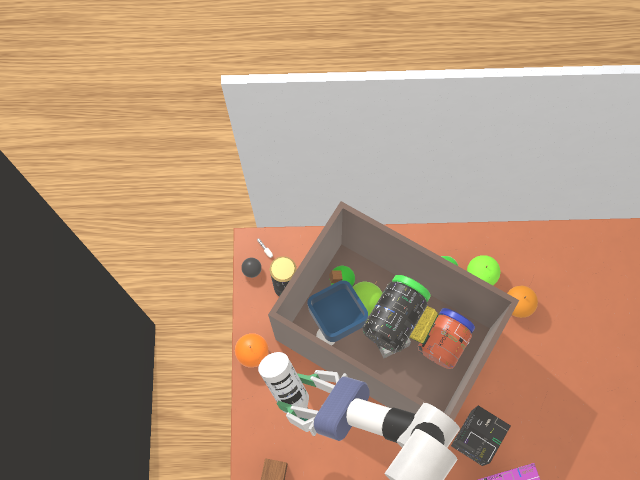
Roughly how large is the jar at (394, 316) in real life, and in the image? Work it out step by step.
Real size: about 13.4 cm
Opposite edges: (378, 344), (415, 281)
Size in pixels = sqrt((415 - 378)^2 + (344 - 281)^2) = 73 px
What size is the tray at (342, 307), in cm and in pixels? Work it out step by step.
Real size: about 10.1 cm
Opposite edges: (316, 323), (359, 298)
Size in pixels = sqrt((359 - 316)^2 + (323 - 298)^2) = 50 px
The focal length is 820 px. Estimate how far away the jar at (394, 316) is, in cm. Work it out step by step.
Depth = focal length * real size / size in pixels = 820 * 13.4 / 73 = 150.5 cm
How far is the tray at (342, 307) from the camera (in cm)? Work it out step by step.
Depth = focal length * real size / size in pixels = 820 * 10.1 / 50 = 165.6 cm
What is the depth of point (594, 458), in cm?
162.5
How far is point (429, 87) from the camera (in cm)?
174.6
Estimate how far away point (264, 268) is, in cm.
176.1
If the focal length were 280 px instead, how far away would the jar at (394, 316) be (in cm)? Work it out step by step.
Depth = focal length * real size / size in pixels = 280 * 13.4 / 73 = 51.4 cm
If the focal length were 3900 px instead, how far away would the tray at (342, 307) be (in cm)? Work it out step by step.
Depth = focal length * real size / size in pixels = 3900 * 10.1 / 50 = 787.8 cm
